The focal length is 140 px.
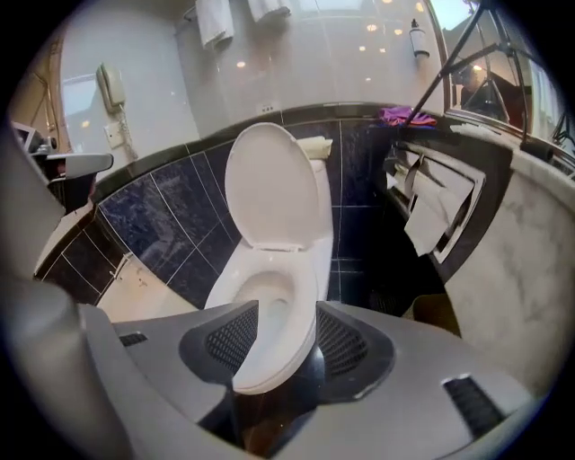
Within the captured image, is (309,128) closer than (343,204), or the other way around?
(309,128)

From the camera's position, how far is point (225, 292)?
461 mm

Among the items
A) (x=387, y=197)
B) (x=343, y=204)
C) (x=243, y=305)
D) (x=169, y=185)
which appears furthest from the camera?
(x=343, y=204)

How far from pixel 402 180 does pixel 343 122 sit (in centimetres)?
35.1

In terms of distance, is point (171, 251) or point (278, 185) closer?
point (278, 185)

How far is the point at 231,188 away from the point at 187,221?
1.005 ft

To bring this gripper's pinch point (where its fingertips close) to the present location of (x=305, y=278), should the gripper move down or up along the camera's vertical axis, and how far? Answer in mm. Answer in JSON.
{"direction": "down", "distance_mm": 86}

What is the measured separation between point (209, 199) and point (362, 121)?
0.831 metres

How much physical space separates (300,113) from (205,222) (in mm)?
696

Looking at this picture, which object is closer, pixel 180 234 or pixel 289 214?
pixel 289 214

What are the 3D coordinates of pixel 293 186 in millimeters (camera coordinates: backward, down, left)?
(-425, -158, -17)

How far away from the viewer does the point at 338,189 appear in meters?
0.613

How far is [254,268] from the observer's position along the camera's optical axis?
20.16 inches

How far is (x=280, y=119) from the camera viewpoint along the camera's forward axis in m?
0.463

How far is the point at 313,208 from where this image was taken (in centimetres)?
44.0

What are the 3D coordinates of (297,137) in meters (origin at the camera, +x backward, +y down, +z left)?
(-0.500, -0.416, -0.041)

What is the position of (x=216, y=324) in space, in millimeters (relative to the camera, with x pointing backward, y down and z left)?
(-67, 54, 43)

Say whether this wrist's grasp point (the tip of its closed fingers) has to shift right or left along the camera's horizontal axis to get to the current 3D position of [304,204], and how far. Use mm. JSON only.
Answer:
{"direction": "right", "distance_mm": 60}

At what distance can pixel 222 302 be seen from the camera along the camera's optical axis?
1.428 feet

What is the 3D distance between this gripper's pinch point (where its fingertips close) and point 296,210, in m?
0.382

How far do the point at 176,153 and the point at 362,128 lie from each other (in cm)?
80.9

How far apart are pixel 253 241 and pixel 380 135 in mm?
629

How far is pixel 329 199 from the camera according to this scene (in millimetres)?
537

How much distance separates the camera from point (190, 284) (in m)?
0.575

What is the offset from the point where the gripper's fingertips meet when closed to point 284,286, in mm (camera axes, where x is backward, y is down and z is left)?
(-440, 161, 9)

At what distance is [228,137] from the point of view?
0.547 m

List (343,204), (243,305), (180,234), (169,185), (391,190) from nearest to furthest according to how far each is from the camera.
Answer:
(243,305), (391,190), (169,185), (180,234), (343,204)
